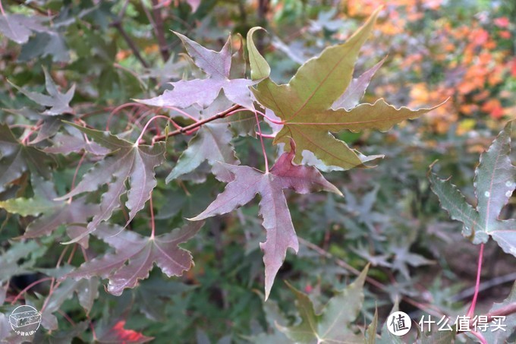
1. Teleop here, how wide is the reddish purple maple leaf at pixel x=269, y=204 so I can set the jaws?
I'd say 7.7 cm.
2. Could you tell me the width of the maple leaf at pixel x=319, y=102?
Around 8.1 cm, I'd say.
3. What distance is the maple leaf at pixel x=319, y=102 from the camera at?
The maple leaf at pixel x=319, y=102 sits about 27.4 cm away.
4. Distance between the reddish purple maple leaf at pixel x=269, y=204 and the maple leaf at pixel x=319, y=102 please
Roughly 5.6 cm.
